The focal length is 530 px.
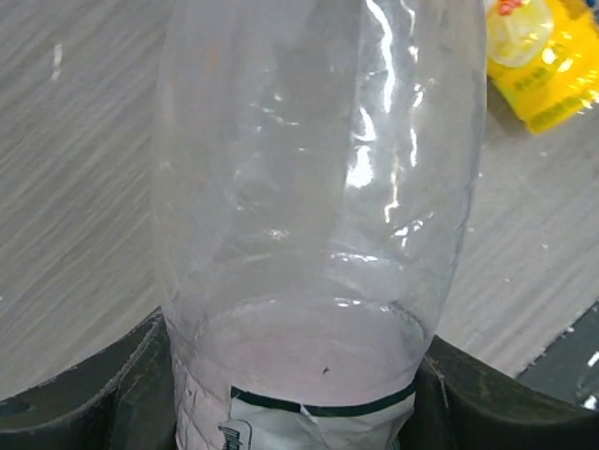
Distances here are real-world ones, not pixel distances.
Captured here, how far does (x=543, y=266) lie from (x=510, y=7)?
0.582 ft

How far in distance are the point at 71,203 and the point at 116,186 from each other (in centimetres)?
3.1

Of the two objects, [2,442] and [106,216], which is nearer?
[2,442]

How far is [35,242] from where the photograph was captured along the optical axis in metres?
0.34

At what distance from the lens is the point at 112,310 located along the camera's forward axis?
1.129 feet

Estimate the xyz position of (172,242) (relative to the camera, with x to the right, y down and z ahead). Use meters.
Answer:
(-0.081, 0.011, 0.336)

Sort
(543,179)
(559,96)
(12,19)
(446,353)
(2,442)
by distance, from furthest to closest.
(543,179), (12,19), (559,96), (446,353), (2,442)

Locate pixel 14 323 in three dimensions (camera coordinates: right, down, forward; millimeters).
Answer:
(-187, 65, 338)

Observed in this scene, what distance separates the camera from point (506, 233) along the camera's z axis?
1.213 feet

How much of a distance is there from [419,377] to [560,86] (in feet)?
0.88

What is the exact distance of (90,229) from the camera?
13.45 inches

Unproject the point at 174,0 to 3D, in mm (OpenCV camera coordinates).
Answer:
(-82, -145, 343)

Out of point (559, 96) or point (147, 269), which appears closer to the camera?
point (559, 96)

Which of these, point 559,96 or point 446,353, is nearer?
point 446,353

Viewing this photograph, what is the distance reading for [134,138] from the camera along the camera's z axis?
34.3 cm

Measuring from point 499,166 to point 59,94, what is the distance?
300 millimetres

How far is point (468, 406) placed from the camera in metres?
0.07

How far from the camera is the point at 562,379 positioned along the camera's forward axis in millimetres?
376

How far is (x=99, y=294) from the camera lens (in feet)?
1.13

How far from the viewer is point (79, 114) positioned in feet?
1.11

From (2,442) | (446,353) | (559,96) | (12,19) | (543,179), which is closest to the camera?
(2,442)

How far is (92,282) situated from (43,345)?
53 millimetres

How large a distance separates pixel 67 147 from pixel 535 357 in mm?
354
